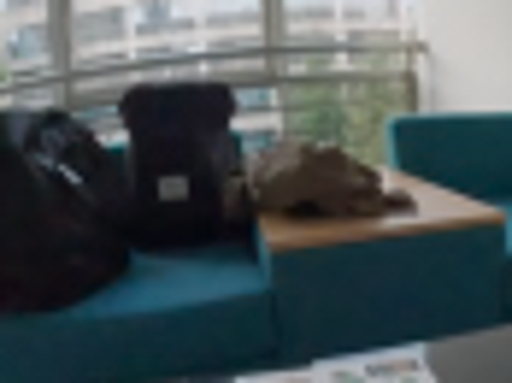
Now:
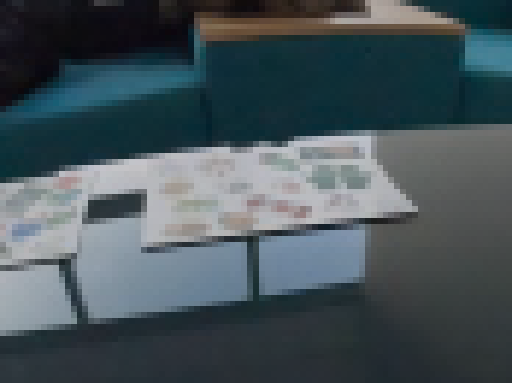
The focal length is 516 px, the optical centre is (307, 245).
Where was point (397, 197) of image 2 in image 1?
out of view
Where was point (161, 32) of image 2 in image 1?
[225, 228]
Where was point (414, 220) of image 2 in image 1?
out of view
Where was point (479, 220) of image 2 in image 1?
out of view
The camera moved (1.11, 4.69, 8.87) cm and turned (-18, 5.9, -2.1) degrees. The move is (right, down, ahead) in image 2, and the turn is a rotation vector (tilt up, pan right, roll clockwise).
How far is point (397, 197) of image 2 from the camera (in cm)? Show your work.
In image 1: out of view, so can't triangulate
Estimated depth: about 42.7 cm
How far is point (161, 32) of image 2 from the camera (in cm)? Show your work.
In image 1: (225, 228)
Lens distortion: too large to triangulate
Estimated depth: about 106.4 cm
